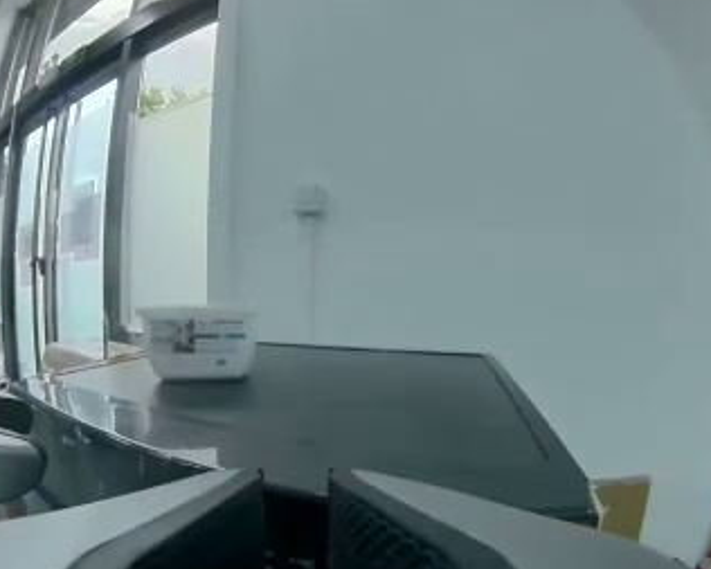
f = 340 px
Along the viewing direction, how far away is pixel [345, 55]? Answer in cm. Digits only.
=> 97.3
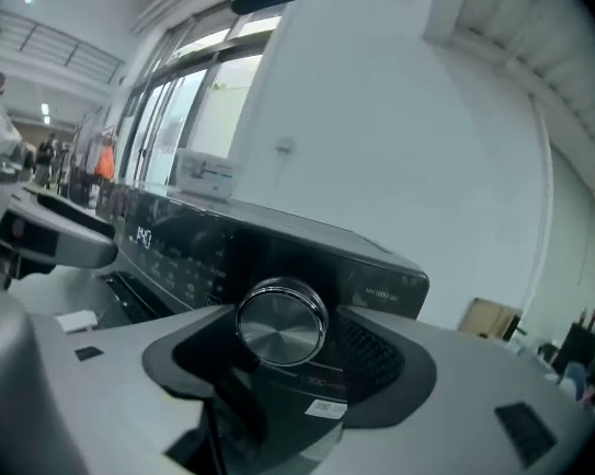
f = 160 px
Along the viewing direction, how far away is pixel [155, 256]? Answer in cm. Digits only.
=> 14.2
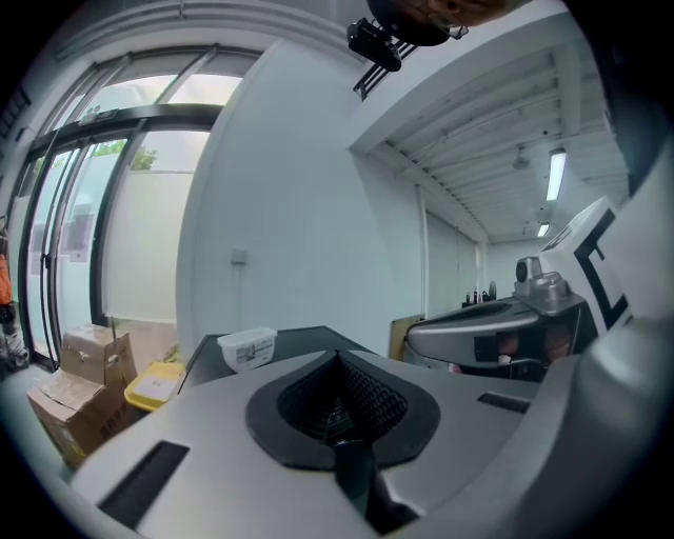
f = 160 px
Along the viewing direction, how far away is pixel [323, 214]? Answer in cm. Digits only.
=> 116.6
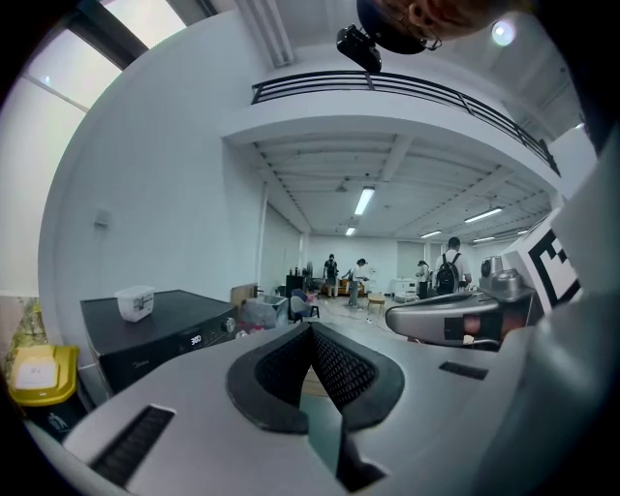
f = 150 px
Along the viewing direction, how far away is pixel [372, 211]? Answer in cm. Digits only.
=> 364.4
